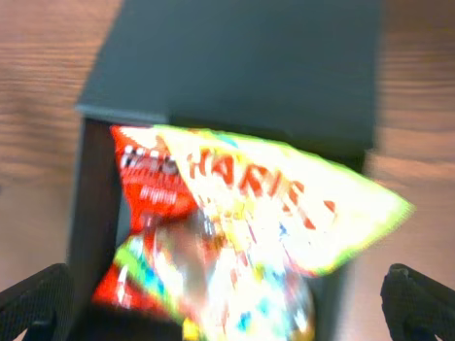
required gripper move to reach the lid seen at (251, 67): Right 1.5 centimetres, up 4.7 centimetres, forward 15.8 centimetres.
